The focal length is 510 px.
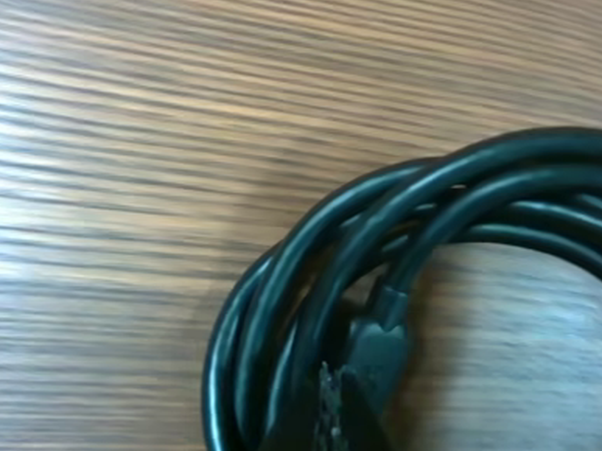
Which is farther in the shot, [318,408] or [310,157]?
[310,157]

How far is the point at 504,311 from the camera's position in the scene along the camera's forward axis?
119mm

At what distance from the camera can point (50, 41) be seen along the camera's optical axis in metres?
0.10

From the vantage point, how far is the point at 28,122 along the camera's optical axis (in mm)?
103

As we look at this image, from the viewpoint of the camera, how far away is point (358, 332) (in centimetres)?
9.8

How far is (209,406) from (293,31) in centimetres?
8.2

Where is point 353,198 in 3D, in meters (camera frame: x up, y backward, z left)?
(0.005, -0.101, -0.011)

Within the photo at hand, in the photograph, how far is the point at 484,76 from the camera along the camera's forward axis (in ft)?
0.40

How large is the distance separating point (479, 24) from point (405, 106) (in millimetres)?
31

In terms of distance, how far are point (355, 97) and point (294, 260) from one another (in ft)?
0.14

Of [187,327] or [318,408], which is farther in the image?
[187,327]

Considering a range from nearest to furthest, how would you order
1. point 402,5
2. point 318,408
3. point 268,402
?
point 318,408, point 268,402, point 402,5

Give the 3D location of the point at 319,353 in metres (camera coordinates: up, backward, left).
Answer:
(-0.025, -0.098, -0.004)

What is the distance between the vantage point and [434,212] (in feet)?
0.31

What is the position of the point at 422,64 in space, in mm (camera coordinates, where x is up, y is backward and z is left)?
(39, -120, -29)

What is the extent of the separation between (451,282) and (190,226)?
0.199 ft

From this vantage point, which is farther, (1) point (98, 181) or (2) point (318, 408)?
(1) point (98, 181)

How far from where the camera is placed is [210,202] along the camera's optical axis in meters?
0.11

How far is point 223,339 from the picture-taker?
100 mm

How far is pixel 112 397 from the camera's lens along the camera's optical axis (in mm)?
101

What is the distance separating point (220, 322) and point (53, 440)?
38 mm

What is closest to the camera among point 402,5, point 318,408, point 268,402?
point 318,408

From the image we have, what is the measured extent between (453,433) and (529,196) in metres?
0.06
